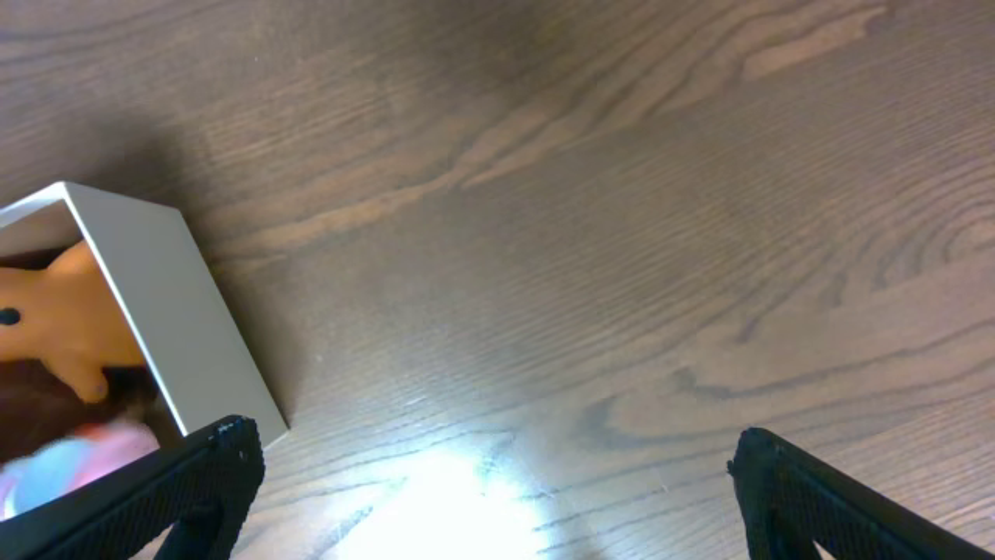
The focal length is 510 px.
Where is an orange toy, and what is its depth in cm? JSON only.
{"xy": [64, 325], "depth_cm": 30.3}
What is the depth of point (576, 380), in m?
0.37
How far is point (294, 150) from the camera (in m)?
0.37
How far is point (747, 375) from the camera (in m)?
0.37
